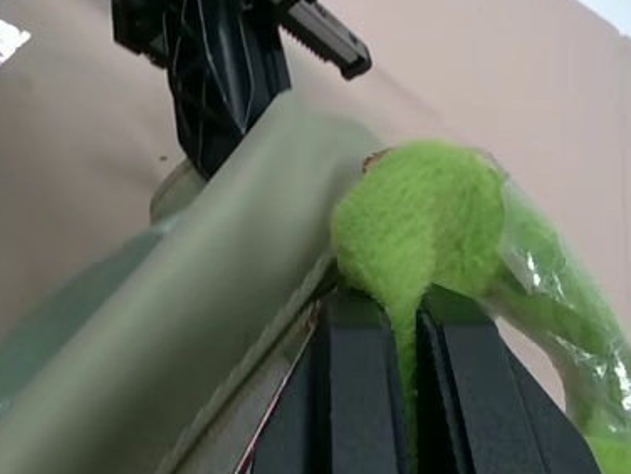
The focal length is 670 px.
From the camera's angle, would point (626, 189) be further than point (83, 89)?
Yes

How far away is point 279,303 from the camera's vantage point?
0.337 feet

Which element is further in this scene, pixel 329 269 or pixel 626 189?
pixel 626 189

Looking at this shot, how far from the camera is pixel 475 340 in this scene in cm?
8.0

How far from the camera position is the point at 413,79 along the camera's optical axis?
418 mm

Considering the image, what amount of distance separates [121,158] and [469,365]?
0.793 ft

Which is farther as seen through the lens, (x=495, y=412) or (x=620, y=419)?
(x=620, y=419)

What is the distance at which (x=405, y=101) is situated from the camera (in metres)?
0.401

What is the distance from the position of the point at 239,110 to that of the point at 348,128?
42 mm

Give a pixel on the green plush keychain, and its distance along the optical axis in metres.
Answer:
[470, 252], 0.101 metres

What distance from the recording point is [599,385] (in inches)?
4.26

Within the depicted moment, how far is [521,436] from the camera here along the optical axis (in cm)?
6.6

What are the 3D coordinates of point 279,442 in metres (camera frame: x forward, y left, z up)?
(0.068, 0.004, -0.021)

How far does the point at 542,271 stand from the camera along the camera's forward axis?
109mm

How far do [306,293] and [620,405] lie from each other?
0.179 ft

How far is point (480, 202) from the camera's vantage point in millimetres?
100

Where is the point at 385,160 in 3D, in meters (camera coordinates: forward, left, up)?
(0.104, -0.011, 0.012)

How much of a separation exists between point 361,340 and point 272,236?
0.095 ft
